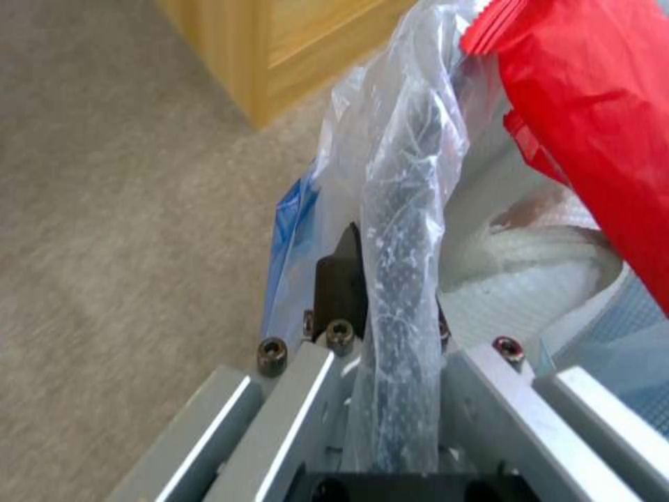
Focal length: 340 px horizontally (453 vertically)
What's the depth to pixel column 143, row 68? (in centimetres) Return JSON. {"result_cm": 59}
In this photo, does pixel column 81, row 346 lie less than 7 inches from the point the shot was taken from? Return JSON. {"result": false}
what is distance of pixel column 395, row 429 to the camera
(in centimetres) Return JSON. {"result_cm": 9}
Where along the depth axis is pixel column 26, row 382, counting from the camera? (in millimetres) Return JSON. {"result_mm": 379}
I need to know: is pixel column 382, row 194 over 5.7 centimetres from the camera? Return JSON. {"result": true}
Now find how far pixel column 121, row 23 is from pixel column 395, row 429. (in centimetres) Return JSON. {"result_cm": 76}
